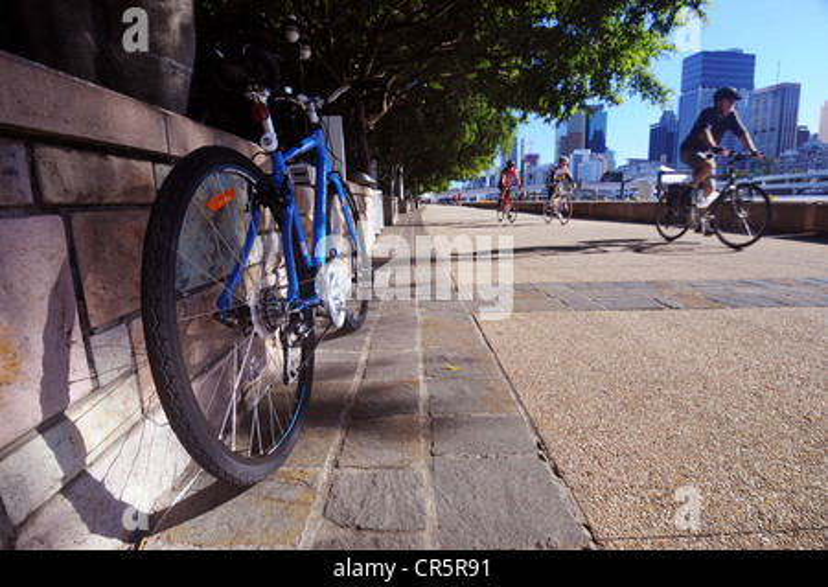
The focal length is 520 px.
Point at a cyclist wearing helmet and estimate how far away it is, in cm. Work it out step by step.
Location: (713, 140)
Opposite edges: (700, 207), (733, 89)
Size in pixels = sqrt((733 - 700)^2 + (207 - 89)^2) = 123 px
Physical size: about 113.1 cm
Depth = focal length * physical size / size in pixels = 520 * 113.1 / 123 = 478.1 cm
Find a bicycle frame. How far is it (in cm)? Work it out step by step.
Location: (293, 216)
Opposite edges: (287, 306), (311, 131)
Size in pixels = sqrt((311 - 287)^2 + (306 - 131)^2) = 177 px
Physical size: about 54.6 cm
Depth = focal length * physical size / size in pixels = 520 * 54.6 / 177 = 160.4 cm
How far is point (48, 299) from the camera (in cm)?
92.5
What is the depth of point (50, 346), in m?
0.928
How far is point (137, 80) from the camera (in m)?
1.400
